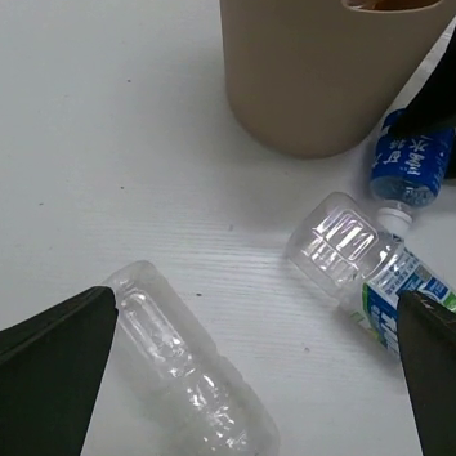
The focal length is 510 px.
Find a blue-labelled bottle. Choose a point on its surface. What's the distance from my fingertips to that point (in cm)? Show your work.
Where the fingertips would meet: pixel (252, 300), depth ≈ 14.9 cm
Blue-labelled bottle: pixel (411, 166), depth ≈ 42.1 cm
Forward = object depth − fingertip depth = 42.1 − 14.9 = 27.2 cm
Right of the fingertips ≈ 12.3 cm
Down from the fingertips ≈ -8.0 cm
Distance = √(forward² + right² + down²) = √(27.2² + 12.3² + (-8.0)²) = 30.9 cm
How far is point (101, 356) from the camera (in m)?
0.14
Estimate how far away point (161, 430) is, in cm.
39.5
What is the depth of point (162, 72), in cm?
49.0
